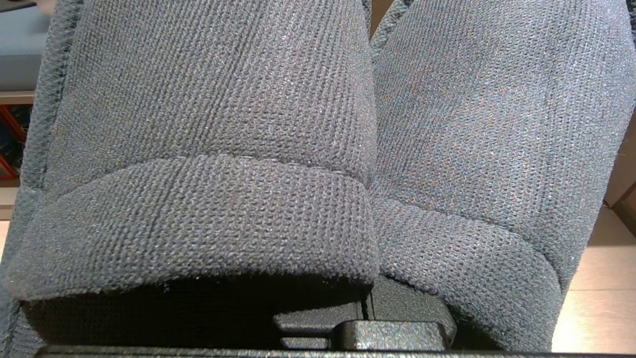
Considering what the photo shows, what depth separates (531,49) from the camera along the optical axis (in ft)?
0.366

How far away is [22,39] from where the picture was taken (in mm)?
671

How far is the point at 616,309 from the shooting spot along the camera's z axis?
76.1cm

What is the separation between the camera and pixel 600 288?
0.798m

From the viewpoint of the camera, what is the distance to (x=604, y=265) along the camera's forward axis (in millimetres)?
839

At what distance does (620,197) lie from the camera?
2.955ft

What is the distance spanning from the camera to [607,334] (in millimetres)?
724

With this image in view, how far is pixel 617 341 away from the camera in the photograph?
71.3 centimetres
